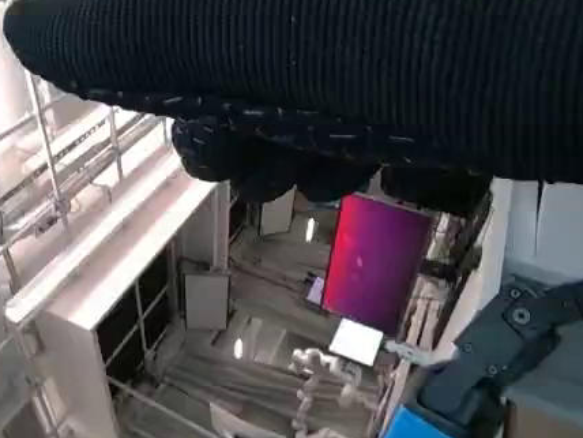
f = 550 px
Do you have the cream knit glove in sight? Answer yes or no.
no
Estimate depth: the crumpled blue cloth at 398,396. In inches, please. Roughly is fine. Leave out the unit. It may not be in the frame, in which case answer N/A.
N/A
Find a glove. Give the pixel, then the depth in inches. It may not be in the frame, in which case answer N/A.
373,52, 3 inches
